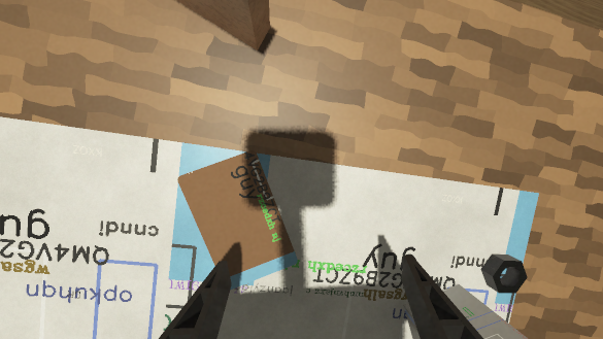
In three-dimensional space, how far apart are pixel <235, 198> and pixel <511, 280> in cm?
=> 22 centimeters
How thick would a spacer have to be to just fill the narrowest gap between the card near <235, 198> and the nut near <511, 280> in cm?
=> 15 centimeters
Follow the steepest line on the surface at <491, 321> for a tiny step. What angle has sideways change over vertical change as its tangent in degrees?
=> 0°
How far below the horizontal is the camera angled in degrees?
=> 83°
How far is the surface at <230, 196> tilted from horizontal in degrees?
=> 0°
